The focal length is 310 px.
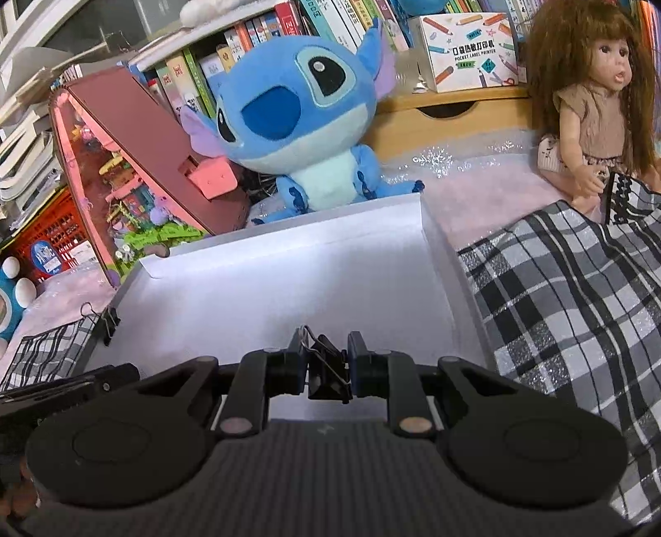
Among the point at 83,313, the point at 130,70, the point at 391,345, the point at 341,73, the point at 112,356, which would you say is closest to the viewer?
the point at 391,345

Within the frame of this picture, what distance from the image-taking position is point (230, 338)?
0.706 feet

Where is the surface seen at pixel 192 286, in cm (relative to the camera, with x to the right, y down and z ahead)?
(-12.7, 2.2, 27.1)

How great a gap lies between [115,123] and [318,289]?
241 mm

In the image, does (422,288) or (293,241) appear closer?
(422,288)

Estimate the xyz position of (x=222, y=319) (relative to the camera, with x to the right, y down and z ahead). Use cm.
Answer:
(-8.2, 4.4, 23.2)

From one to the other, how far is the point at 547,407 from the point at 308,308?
0.585 feet

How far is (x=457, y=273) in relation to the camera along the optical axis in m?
0.171

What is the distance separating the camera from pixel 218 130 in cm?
25.1

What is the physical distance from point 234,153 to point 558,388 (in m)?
0.293

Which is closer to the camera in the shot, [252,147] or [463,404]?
[463,404]

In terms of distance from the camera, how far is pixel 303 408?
16.2 cm

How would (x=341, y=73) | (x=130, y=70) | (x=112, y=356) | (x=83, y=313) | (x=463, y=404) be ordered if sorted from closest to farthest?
(x=463, y=404), (x=341, y=73), (x=112, y=356), (x=130, y=70), (x=83, y=313)

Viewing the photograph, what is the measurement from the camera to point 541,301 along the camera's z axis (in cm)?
15.1

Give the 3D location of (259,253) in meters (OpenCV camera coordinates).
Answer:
(-0.061, -0.009, 0.274)

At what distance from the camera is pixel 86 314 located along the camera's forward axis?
0.304 meters

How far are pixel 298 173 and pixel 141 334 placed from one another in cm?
20.6

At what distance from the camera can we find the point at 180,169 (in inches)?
10.83

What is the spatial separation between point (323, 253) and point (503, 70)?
312mm

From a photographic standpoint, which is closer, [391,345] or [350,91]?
[391,345]

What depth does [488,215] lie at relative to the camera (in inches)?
9.73

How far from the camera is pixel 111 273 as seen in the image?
313mm

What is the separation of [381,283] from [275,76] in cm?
17.2
